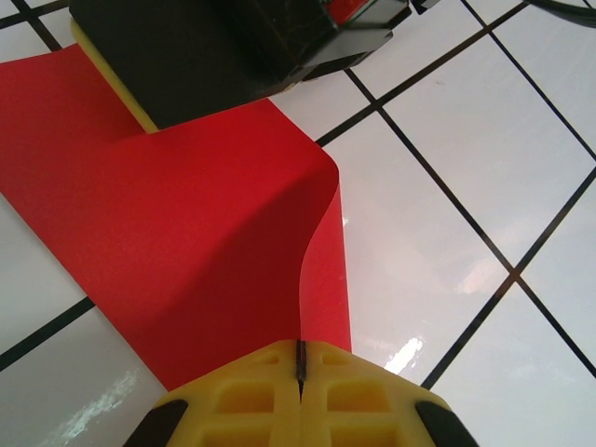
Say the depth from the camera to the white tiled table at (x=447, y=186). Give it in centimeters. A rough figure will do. About 17 centimeters.
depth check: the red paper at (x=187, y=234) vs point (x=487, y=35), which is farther Farther: point (x=487, y=35)
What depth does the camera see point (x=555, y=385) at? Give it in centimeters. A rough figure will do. Point (x=555, y=385) sits about 16 centimeters away.
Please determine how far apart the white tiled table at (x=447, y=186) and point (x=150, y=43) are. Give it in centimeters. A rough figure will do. roughly 14 centimeters
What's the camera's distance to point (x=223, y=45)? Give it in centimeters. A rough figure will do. Roughly 8 centimeters from the viewpoint.
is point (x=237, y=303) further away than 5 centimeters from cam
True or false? True.
